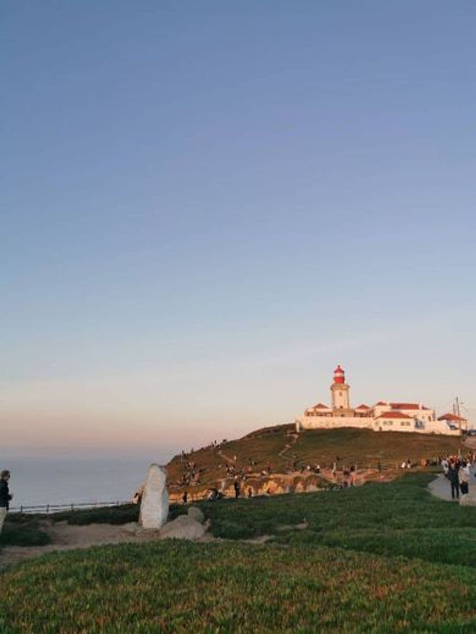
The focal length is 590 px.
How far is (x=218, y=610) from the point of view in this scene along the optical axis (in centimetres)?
1028

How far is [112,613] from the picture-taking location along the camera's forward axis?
10.2m

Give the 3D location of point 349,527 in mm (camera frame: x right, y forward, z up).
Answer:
(5071, 26906, -9613)

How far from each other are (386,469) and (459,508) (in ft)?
155

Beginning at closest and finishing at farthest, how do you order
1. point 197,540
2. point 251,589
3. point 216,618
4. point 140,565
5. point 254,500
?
1. point 216,618
2. point 251,589
3. point 140,565
4. point 197,540
5. point 254,500

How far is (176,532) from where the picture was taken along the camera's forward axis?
26.3m

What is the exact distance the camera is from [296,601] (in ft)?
36.4

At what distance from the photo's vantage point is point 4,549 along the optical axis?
23.6 meters

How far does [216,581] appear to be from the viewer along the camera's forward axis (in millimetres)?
12820

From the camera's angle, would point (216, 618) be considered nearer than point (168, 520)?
Yes

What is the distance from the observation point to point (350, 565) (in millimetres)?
14906

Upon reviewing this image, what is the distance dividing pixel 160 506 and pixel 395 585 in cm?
1811

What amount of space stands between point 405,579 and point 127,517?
75.8 ft

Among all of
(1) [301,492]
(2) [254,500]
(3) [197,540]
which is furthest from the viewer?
(1) [301,492]

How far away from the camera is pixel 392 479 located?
61.2 metres

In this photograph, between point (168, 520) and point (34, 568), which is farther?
point (168, 520)

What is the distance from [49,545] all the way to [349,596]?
1846 centimetres

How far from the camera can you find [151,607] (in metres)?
10.7

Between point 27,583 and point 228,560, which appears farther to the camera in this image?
point 228,560

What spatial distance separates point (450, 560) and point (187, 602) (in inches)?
414

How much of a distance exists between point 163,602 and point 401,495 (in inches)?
1340

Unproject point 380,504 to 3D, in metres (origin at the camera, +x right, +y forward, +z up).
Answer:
(8.67, 35.94, -11.43)

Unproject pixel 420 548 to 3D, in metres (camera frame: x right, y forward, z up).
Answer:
(5.97, 19.36, -7.59)
